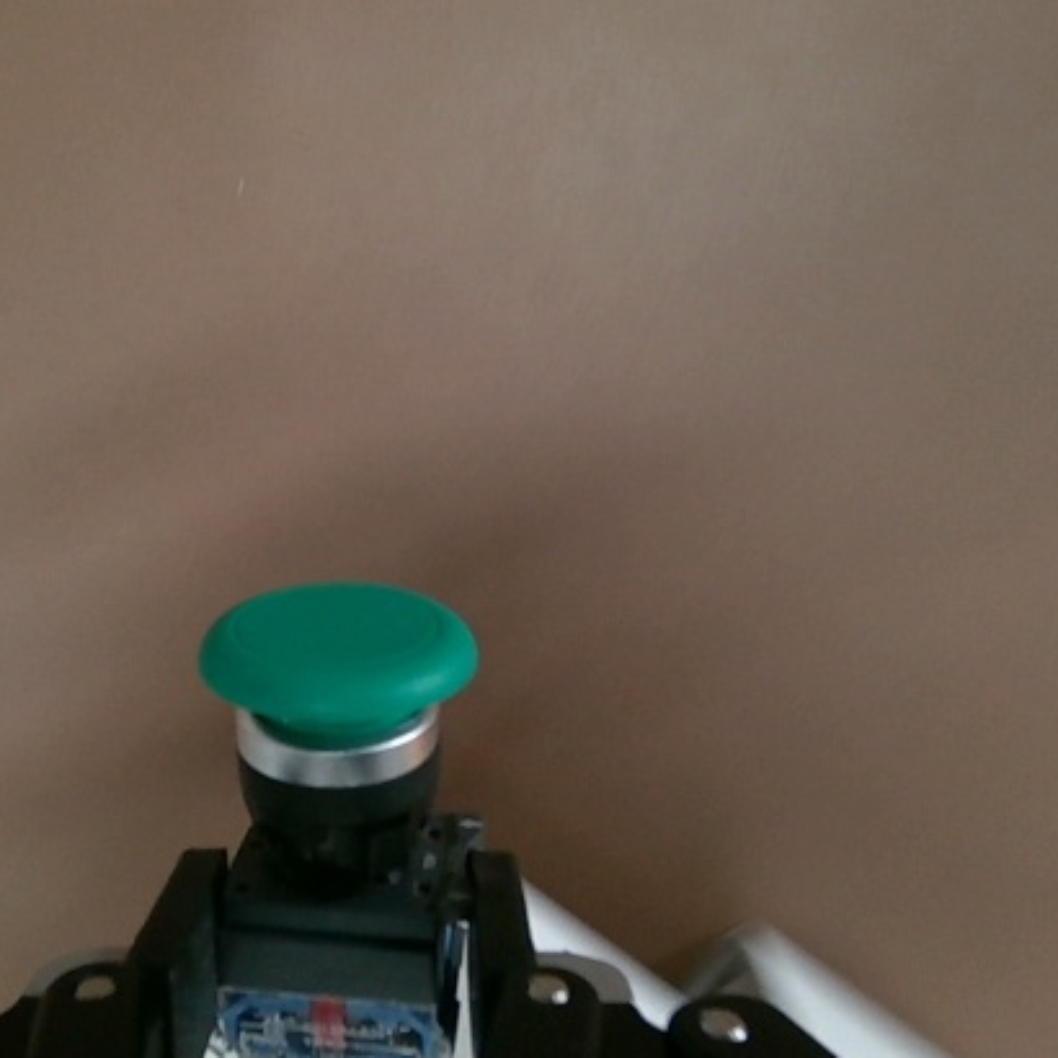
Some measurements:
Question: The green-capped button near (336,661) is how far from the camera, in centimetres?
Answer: Maybe 13.8 centimetres.

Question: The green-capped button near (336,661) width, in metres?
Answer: Probably around 0.039 metres.

